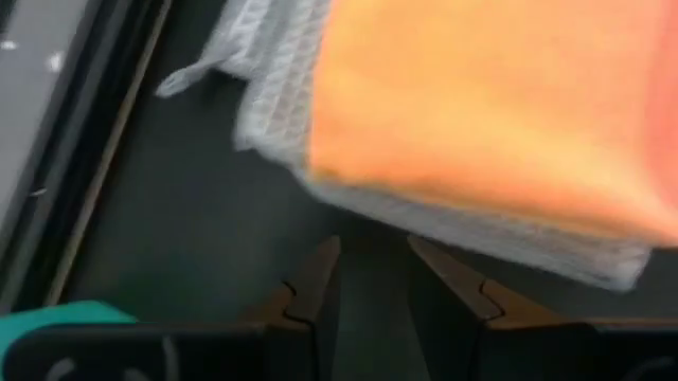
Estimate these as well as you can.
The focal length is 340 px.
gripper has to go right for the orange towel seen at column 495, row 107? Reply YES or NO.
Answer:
YES
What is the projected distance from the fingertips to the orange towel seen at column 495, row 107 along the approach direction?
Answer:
It's 2.8 cm.
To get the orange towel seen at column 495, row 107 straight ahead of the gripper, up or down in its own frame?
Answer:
Move the gripper up.
